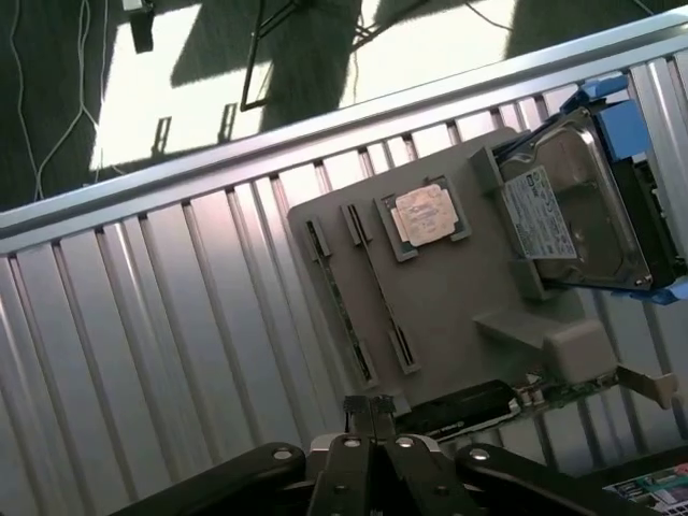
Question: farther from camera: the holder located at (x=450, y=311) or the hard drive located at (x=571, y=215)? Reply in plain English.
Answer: The holder, I'd say.

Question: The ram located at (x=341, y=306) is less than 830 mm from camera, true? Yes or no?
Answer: Yes

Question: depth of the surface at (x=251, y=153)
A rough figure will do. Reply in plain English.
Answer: Depth: 365 mm.

